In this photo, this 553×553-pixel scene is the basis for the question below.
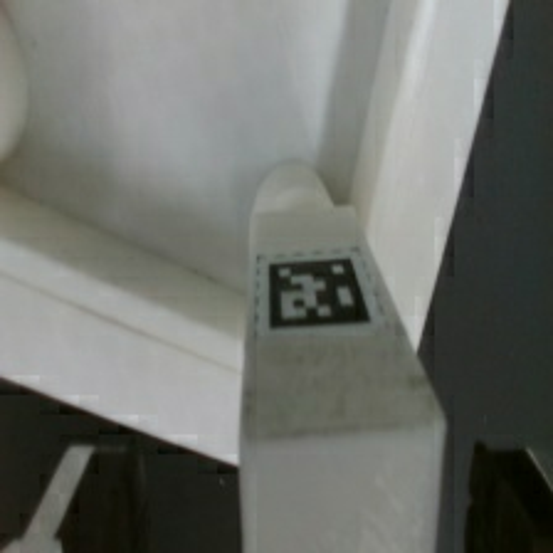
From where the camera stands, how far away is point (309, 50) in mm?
143

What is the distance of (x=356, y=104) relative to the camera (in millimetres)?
147

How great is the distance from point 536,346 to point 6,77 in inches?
8.54

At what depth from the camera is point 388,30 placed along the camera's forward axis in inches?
5.33

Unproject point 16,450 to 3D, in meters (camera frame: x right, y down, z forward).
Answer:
(-0.114, 0.043, 0.168)

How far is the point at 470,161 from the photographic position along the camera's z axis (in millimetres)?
156

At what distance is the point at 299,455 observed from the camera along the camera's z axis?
5.6 cm

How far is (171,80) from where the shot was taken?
14.2cm

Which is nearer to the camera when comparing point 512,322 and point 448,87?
point 448,87

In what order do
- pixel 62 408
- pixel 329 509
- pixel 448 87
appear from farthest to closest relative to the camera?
pixel 62 408, pixel 448 87, pixel 329 509

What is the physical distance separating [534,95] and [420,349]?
7.2 cm

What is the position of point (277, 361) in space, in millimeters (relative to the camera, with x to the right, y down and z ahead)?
(-1, 9, 68)

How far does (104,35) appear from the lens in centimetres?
13.8

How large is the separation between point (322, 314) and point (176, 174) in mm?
89

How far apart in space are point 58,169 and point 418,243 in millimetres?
131

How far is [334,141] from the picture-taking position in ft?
0.491

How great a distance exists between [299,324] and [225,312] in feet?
0.238

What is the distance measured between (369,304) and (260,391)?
2.9cm

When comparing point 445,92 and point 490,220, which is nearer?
point 445,92

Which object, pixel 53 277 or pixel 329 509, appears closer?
pixel 329 509

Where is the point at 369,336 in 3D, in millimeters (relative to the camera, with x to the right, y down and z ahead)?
(16, 7, 73)

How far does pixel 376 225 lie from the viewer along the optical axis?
0.129 meters

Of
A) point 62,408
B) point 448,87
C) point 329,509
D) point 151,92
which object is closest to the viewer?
point 329,509
